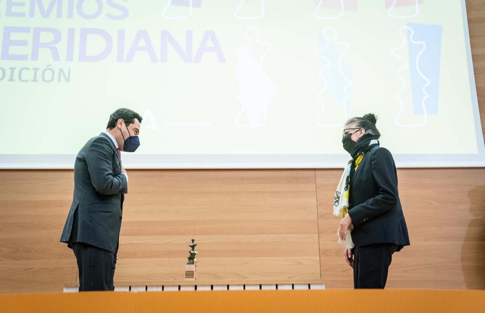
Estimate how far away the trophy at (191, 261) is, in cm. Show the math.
Edges: (192, 238), (190, 280)
Actual size ≈ 24.1 cm
Size in pixels = √((192 - 190)² + (280 - 238)²) = 42 px
Focal length ≈ 430 px
Distance = focal length × actual size / size in pixels = 430 × 24.1 / 42 = 246.7 cm
